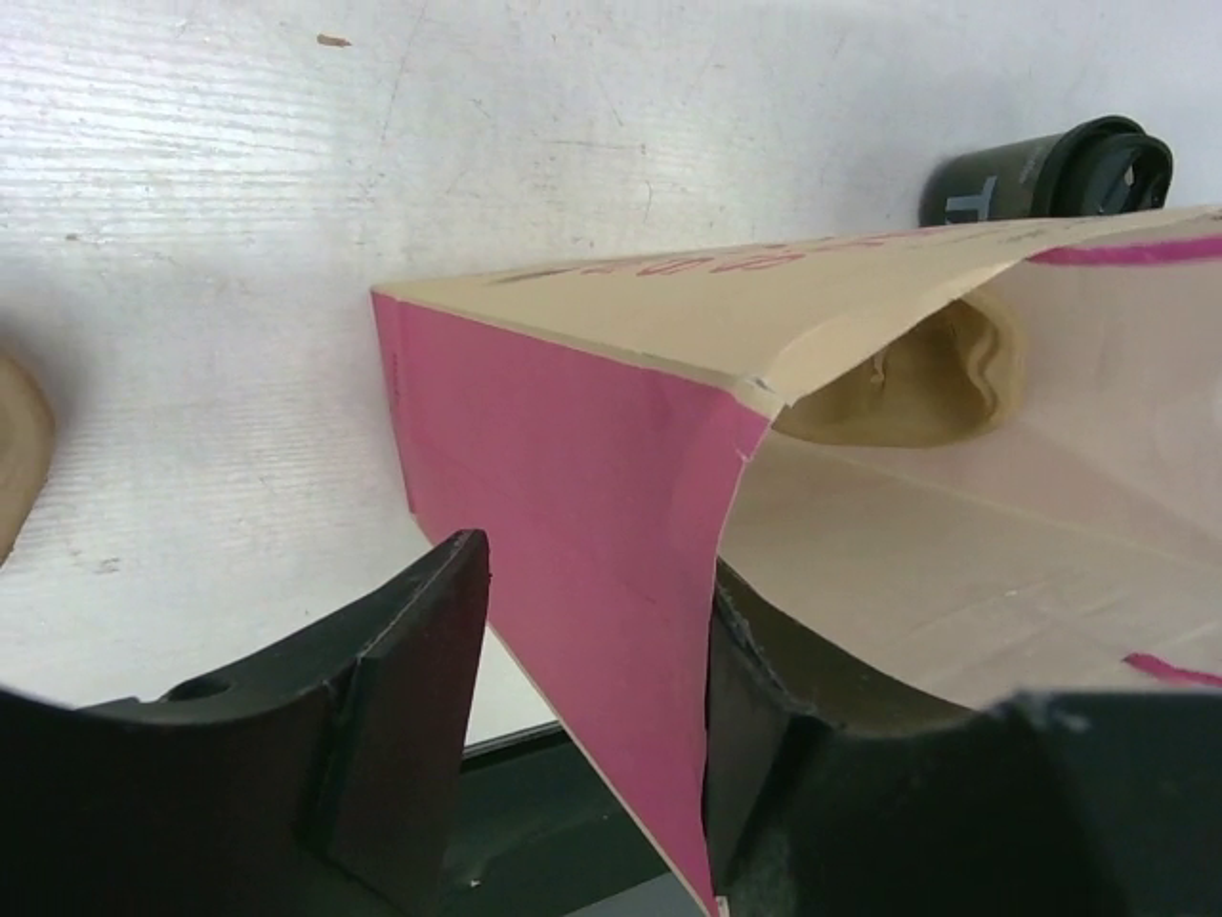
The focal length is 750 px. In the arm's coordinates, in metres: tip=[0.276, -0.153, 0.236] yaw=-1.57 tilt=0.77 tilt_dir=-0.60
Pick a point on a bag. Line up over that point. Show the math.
Bag: at (944, 438)
Spot straight below the gripper: (581, 553)
Gap right in the picture ≈ 0.179 m
Gap up in the picture ≈ -0.007 m (measured in the arm's xy plane; from this camera angle, the point appears above the landing spot)
Picture right, in the arm's axes = (cos(yaw), sin(yaw)) = (cos(-1.57), sin(-1.57)) = (0.001, -1.000)
Picture up, in the arm's axes = (-sin(yaw), cos(yaw)) = (1.000, 0.001)
Move = gap right * picture right + gap up * picture up = 0.179 * (0.001, -1.000) + (-0.007) * (1.000, 0.001) = (-0.007, -0.179) m
Target = tip + move = (0.276, -0.153) + (-0.007, -0.179) = (0.269, -0.332) m
Distance to move = sqrt((-0.007)^2 + (-0.179)^2) = 0.179 m
Lined up before the move (within 0.02 m)? 0.179 >= 0.02, so no
